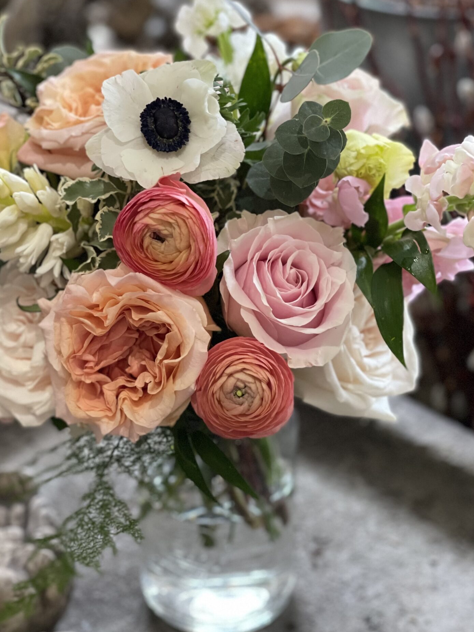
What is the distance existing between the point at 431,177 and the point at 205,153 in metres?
0.15

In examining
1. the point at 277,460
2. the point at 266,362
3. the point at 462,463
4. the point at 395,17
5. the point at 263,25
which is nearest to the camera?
the point at 266,362

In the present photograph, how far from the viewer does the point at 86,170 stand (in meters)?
0.63

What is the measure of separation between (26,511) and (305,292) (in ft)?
1.73

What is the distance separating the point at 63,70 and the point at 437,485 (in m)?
0.65

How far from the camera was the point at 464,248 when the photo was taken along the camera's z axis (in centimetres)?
61

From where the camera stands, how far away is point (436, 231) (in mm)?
592

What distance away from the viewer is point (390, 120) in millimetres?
665

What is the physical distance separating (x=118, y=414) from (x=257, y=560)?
357 mm

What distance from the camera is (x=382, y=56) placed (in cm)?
162

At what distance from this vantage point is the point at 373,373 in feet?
2.15

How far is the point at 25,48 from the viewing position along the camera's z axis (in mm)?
871

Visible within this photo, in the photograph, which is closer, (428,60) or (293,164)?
(293,164)

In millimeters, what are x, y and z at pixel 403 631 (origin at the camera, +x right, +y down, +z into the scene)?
(171, 324, 908)

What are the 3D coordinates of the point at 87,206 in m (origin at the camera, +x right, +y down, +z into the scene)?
(-0.11, -0.08, 0.63)

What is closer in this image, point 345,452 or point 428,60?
point 345,452

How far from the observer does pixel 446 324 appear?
4.11ft

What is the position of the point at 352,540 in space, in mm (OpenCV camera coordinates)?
(133, 259, 1021)

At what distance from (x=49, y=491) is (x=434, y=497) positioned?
466 millimetres

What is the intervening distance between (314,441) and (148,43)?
156 centimetres

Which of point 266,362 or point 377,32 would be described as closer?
point 266,362

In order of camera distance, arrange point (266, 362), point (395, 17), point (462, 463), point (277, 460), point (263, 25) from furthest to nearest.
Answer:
point (263, 25), point (395, 17), point (462, 463), point (277, 460), point (266, 362)

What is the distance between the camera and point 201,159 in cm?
59
